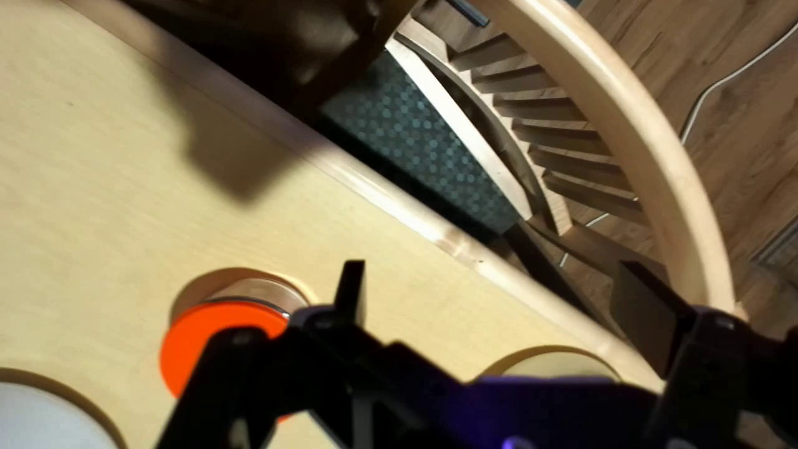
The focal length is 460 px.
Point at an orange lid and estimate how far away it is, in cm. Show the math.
Location: (206, 318)
Opposite edges: (160, 367), (262, 305)
Size in the image = √((262 − 160)² + (367 − 305)²) = 119 px
Actual size ≈ 11.9 cm
Distance from the camera = focal length × actual size ÷ size in the image = 460 × 11.9 ÷ 119 = 46.0 cm
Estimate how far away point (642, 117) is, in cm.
36.8
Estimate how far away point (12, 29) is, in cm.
42.4
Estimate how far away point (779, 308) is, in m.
1.549
